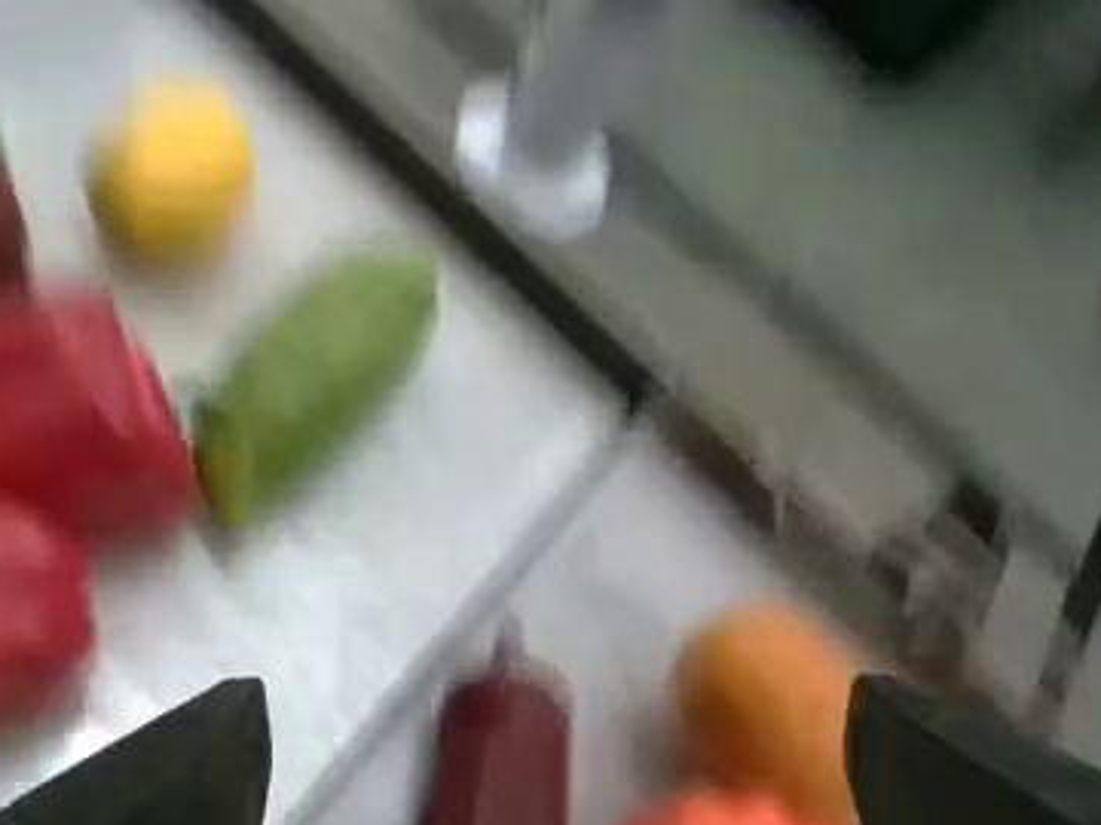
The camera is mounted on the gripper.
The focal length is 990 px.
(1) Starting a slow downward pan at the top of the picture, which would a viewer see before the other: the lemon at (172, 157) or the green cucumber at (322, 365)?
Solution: the lemon
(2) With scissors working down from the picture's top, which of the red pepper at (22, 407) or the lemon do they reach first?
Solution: the lemon
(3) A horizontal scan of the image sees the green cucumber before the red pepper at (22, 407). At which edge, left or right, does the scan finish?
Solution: left
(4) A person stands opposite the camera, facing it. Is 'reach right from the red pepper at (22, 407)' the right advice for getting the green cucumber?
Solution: no
